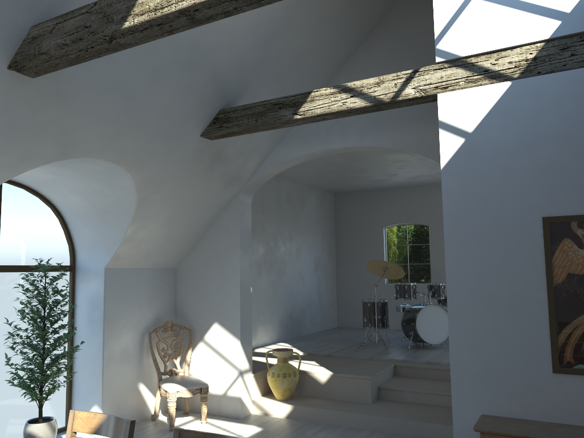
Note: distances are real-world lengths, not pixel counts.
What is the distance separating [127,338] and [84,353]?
0.48 meters

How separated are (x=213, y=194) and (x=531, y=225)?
3591 mm

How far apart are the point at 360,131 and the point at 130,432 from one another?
157 inches

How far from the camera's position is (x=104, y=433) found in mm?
2659

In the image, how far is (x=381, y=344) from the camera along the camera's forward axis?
840 centimetres

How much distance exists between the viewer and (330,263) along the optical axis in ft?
35.9

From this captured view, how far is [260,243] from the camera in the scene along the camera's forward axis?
854 centimetres

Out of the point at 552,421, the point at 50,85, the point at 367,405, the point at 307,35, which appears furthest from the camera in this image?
the point at 367,405

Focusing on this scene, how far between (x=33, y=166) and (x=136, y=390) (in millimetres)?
3107

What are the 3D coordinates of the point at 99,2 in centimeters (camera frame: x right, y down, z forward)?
(-112, -125, 293)

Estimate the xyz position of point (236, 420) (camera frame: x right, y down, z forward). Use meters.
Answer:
(-0.65, 2.38, 5.98)

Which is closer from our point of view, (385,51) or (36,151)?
(36,151)

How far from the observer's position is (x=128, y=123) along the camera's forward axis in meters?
4.34

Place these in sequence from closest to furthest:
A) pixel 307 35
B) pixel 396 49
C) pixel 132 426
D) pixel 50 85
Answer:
pixel 132 426
pixel 50 85
pixel 307 35
pixel 396 49

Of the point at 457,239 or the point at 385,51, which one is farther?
the point at 385,51

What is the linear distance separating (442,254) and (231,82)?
22.0 feet

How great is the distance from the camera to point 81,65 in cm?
366

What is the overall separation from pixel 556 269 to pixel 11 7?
3869 mm

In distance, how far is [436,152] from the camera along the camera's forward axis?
5.15 meters

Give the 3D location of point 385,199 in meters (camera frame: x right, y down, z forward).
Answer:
(1.99, -0.42, 10.77)

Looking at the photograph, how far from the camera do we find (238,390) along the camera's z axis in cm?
607

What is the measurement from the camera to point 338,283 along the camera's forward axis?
11.1 meters
